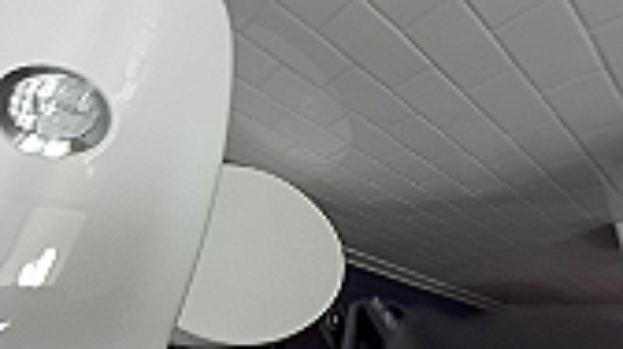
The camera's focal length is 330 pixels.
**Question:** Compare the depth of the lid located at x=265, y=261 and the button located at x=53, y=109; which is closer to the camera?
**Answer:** button

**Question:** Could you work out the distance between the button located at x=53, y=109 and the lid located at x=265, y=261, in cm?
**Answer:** 56.7

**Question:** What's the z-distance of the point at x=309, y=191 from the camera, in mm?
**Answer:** 920

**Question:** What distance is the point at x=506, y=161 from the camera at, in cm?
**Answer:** 66.6

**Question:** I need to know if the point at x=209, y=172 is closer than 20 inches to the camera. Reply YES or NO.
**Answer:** YES.

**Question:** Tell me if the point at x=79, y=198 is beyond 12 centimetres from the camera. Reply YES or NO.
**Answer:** YES.

